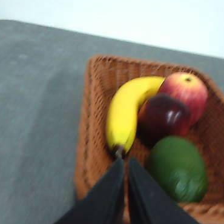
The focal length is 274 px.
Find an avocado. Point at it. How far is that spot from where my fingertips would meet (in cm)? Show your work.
Where the fingertips would meet: at (128, 165), depth: about 12.3 cm
Avocado: at (177, 168), depth: about 24.3 cm
Forward = object depth - fingertip depth = 24.3 - 12.3 = 12.0 cm
Right of the fingertips: about 4.4 cm
Down from the fingertips: about 3.2 cm
Total distance = sqrt(forward^2 + right^2 + down^2) = sqrt(12.0^2 + 4.4^2 + 3.2^2) = 13.2 cm
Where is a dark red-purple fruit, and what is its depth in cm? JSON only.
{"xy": [164, 118], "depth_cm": 31.0}
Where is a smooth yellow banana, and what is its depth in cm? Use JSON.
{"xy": [125, 110], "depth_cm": 32.5}
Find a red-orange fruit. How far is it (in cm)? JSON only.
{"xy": [188, 91], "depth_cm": 35.3}
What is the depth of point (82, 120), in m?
0.268
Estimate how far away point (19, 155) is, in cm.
29.9
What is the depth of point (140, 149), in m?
0.333
